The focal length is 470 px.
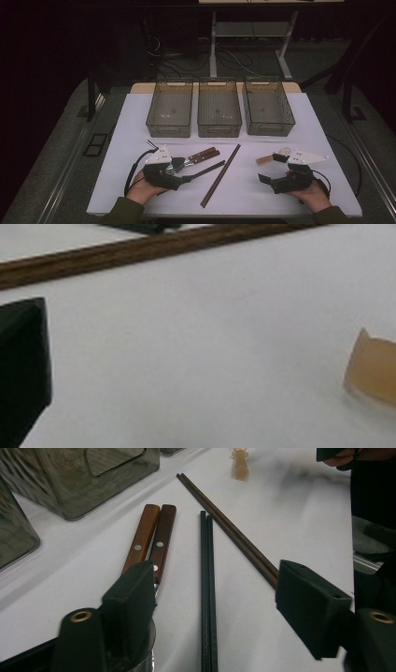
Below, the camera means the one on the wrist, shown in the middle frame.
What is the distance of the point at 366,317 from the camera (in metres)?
0.173

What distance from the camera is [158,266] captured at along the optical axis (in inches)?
8.16

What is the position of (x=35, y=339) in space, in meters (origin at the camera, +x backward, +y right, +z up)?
(-0.086, -0.029, 0.000)

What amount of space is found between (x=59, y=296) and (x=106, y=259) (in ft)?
0.085

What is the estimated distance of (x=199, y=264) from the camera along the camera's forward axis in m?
0.204

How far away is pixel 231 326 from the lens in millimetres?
180

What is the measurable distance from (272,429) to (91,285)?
0.336ft

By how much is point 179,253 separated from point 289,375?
3.13 inches

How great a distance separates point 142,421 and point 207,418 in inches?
0.86

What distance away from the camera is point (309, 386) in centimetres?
16.0

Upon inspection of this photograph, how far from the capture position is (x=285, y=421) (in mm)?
154

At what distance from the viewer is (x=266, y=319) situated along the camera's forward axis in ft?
0.589

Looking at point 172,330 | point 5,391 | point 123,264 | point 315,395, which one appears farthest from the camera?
point 123,264

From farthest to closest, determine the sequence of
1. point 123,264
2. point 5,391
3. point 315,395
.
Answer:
point 123,264 > point 315,395 > point 5,391

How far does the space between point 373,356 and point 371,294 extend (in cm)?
3.7

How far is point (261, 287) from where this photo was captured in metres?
0.190

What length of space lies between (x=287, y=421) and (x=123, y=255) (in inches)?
4.13

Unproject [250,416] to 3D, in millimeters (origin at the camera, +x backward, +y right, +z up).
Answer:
(-157, 18, -26)

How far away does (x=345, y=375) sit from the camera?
15.6cm

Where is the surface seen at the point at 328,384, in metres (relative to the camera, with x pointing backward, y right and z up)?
(-0.159, 0.044, -0.016)

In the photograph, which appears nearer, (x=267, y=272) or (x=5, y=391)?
(x=5, y=391)

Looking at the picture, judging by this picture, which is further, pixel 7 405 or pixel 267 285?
pixel 267 285

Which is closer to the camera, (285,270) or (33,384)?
(33,384)
